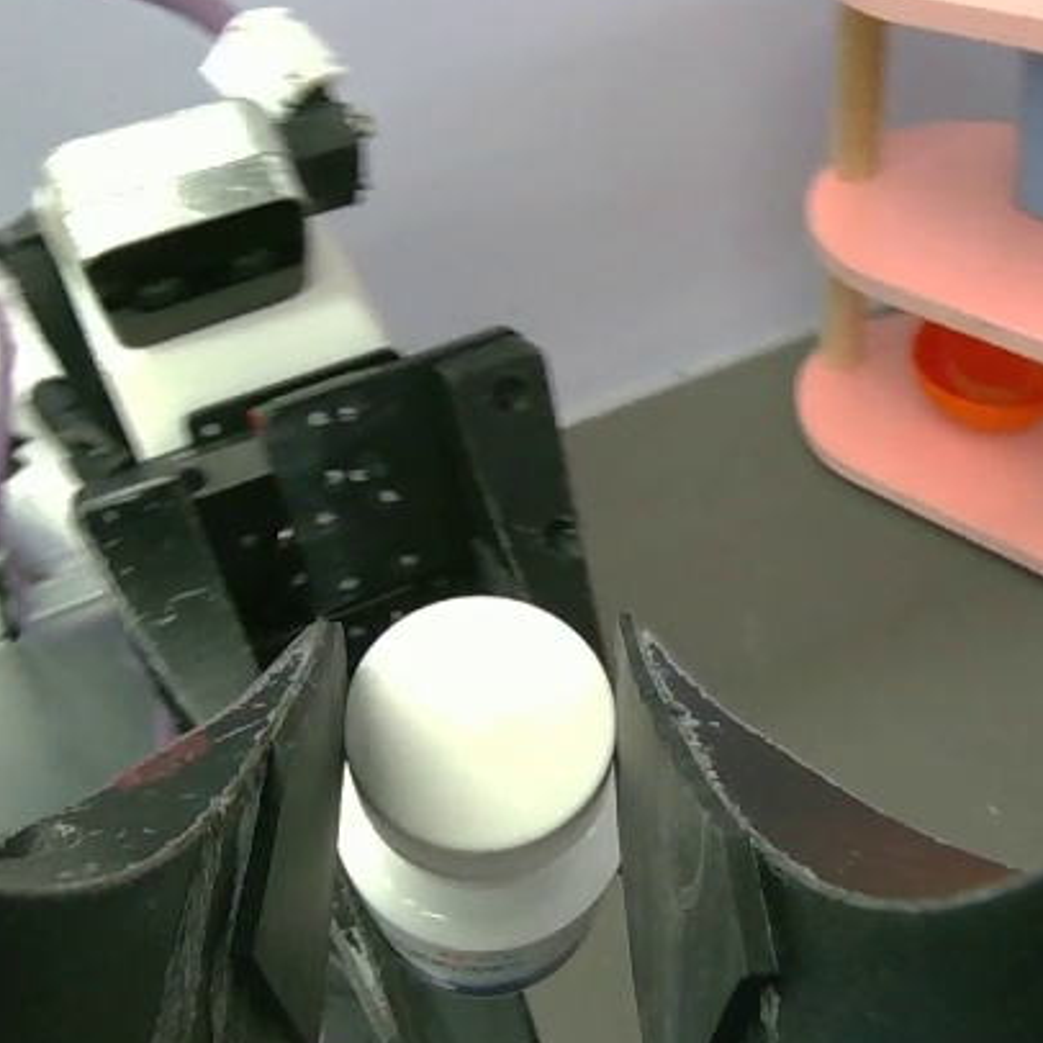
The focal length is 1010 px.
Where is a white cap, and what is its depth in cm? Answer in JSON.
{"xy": [481, 715], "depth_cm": 13.8}
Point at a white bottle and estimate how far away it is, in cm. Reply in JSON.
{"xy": [476, 843], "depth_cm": 13.0}
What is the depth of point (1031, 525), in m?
0.65
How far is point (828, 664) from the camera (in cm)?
64.9
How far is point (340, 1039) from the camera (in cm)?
55.2
